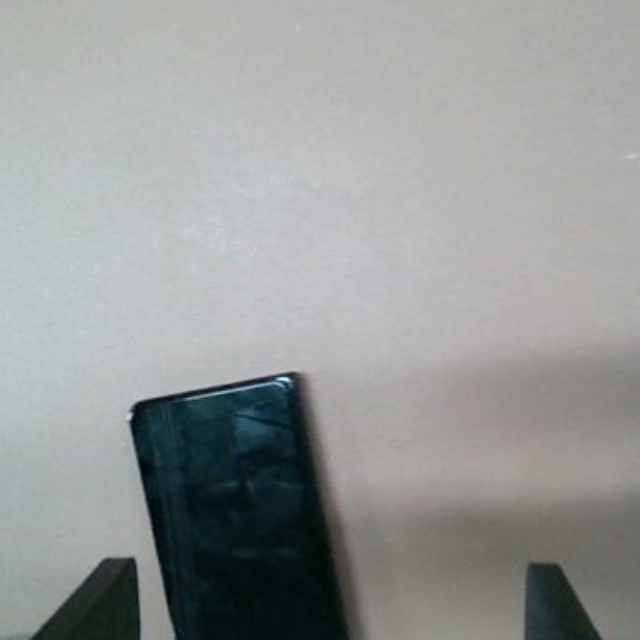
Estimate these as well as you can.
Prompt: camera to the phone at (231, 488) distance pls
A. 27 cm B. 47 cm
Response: A.

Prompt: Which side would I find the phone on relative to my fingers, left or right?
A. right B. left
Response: B.

